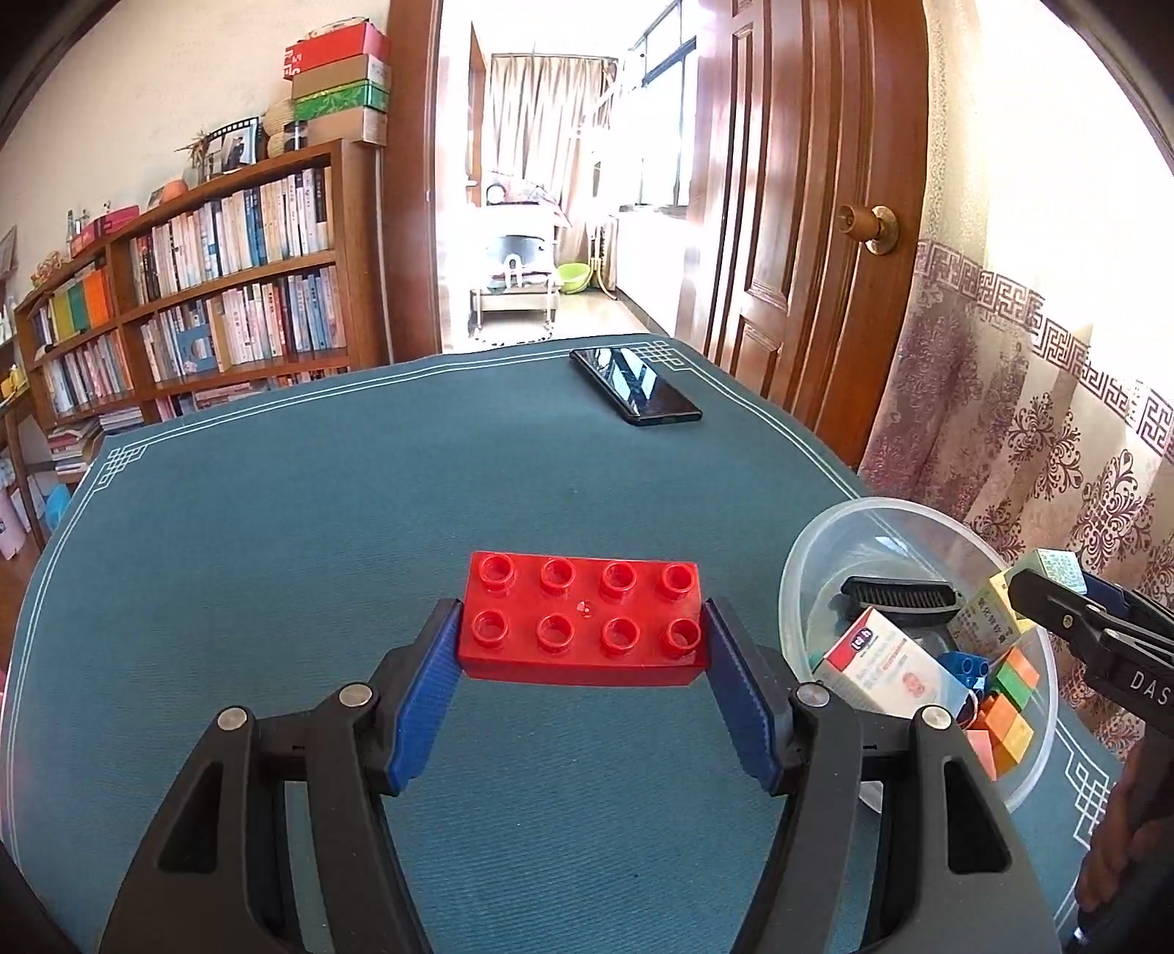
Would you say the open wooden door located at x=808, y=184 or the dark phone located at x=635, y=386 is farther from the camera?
the open wooden door

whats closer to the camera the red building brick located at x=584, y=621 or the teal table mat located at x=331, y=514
the red building brick

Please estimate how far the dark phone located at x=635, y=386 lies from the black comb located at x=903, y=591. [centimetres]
30.3 centimetres

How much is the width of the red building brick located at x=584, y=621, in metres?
0.033 metres

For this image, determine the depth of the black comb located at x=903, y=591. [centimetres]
22.3 centimetres

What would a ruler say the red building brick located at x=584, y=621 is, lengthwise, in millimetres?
59 millimetres

